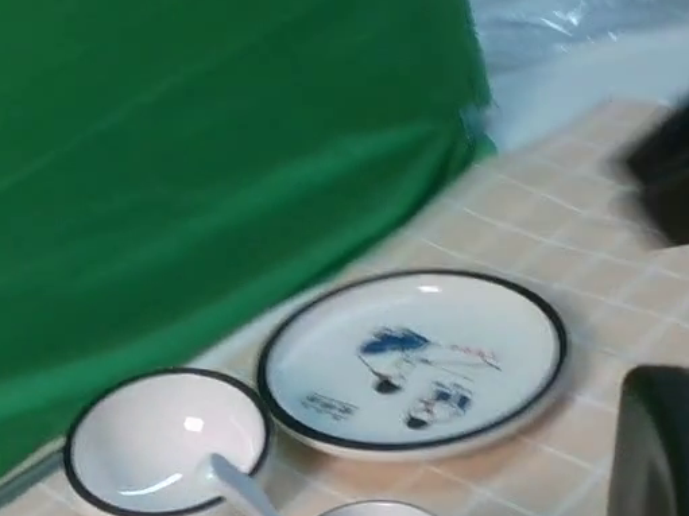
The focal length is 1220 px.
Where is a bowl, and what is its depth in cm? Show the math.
Pixel: (178, 412)
Edges: (64, 457), (268, 457)
Size in the image = 268 - 64 = 204 px
Real size ~ 10.8 cm
Distance = focal length * real size / size in the image = 1220 * 10.8 / 204 = 64.6 cm
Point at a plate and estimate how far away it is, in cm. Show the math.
Pixel: (413, 363)
Edges: (257, 374), (566, 357)
Size in the image = sqrt((566 - 257)**2 + (374 - 357)**2) = 309 px
Real size ~ 18.3 cm
Distance = focal length * real size / size in the image = 1220 * 18.3 / 309 = 72.3 cm
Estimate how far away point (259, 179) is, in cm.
84.7
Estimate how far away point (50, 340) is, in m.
0.749
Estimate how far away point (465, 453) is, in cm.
67.4
